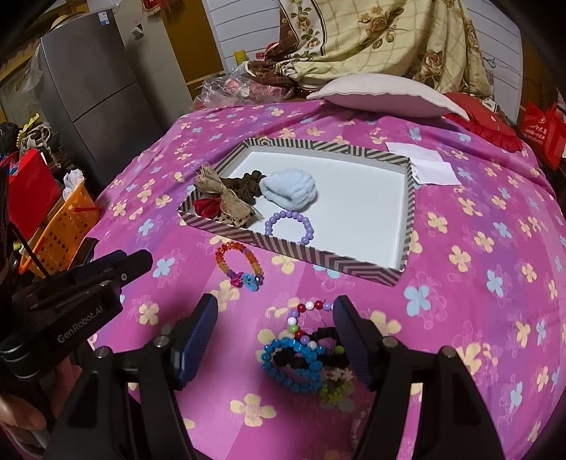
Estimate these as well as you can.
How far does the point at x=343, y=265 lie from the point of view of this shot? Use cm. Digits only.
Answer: 22.4
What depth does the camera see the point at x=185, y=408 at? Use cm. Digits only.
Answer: 17.3
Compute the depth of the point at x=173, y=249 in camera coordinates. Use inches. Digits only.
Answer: 12.7
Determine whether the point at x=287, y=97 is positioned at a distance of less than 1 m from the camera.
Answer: yes
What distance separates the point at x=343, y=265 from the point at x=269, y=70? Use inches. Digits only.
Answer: 37.6
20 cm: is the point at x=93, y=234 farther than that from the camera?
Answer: yes
